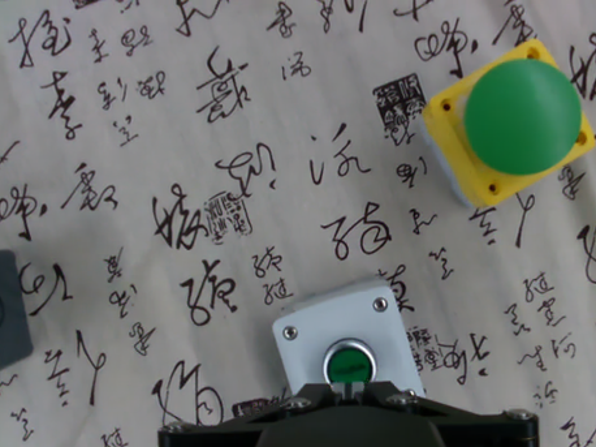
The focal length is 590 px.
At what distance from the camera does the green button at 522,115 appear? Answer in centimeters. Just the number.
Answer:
30.1
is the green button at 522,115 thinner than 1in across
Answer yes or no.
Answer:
No
